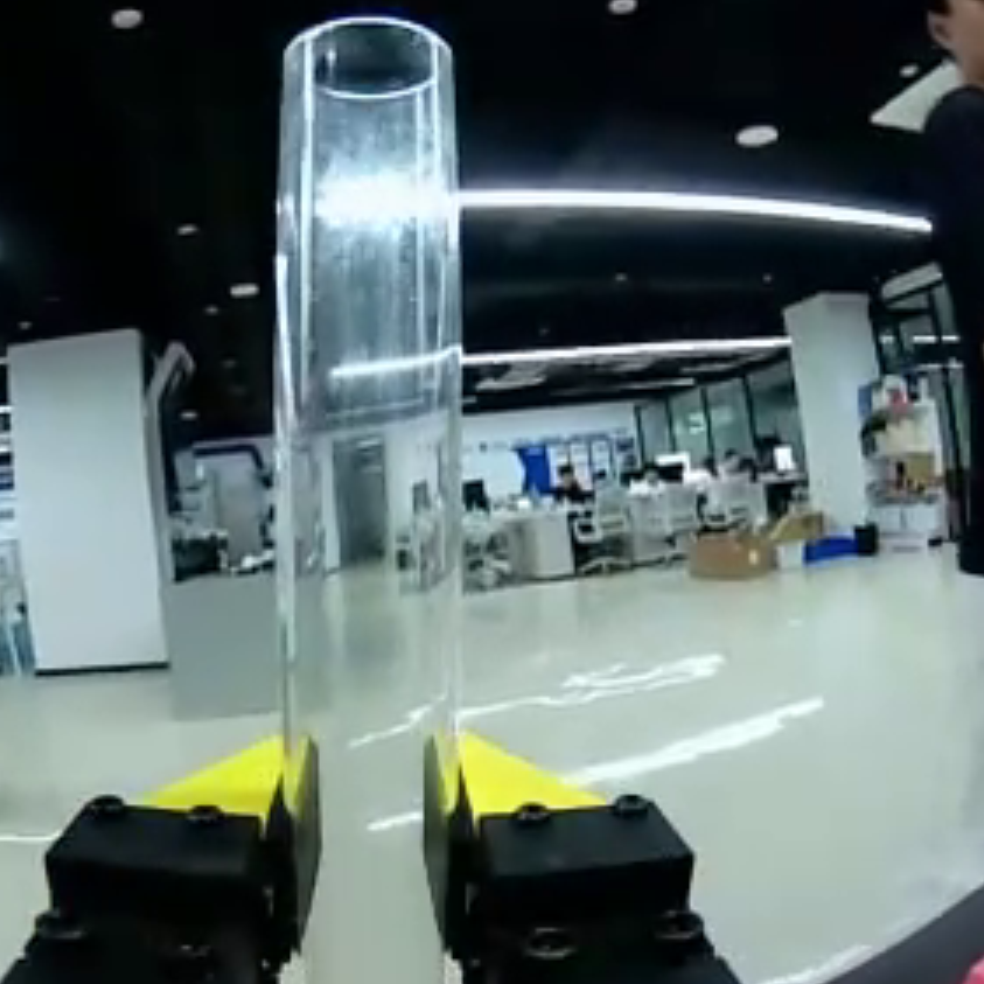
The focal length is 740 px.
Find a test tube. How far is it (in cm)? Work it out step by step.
Position in the image: (372, 218)
Edges: (285, 646), (456, 646)
Size in pixels = 456 - 285 = 171 px
Real size: about 2.1 cm
Depth = focal length * real size / size in pixels = 740 * 2.1 / 171 = 9.1 cm
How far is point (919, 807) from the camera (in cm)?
161.2
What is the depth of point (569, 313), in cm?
512.8
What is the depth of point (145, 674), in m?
4.504
